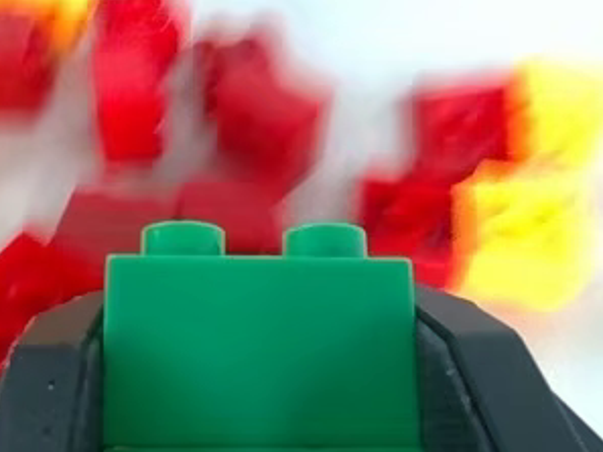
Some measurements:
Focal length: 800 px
Input: Distance from camera: which is greater, the spot at x=551, y=80 or the spot at x=92, y=311?
Output: The spot at x=551, y=80
Input: Compute the depth difference, the spot at x=530, y=106 minus the spot at x=153, y=268.
Output: 5.7 inches
Input: What is the distance between the camera and the spot at x=403, y=333?
Output: 3.4 inches
Input: The spot at x=492, y=108 — depth?
Output: 9.0 inches
Input: Distance of the spot at x=141, y=33 from camera < 5 inches? Reply YES or NO.
Output: NO
